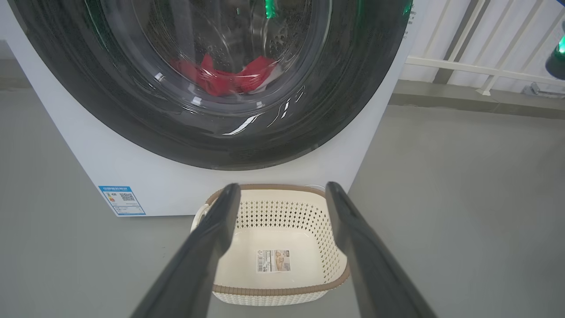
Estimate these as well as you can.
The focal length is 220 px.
nearer the camera? the basket seen at (273, 291) or the white railing seen at (463, 66) Answer: The basket.
How far back from the lens is pixel (480, 31)? No need to be exact. Don't use digits. Answer: One thousand one hundred seventeen millimetres.
How far from the basket seen at (273, 291) is pixel (472, 186)? No need to be exact. Don't use digits. Answer: Eight hundred twelve millimetres.
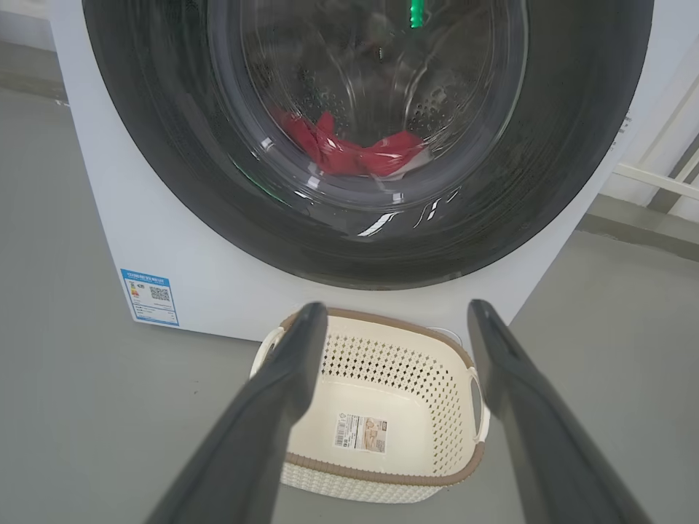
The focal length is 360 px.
nearer the camera? pixel (641, 209) or pixel (181, 367) Answer: Pixel (181, 367).
How far back from the lens is pixel (91, 307)? No need to be exact. Don't use digits. Answer: Six hundred thirty-one millimetres.
How far from pixel (641, 209) is pixel (91, 307)? No need to be exact. Don't use digits. Answer: One thousand seven hundred six millimetres.
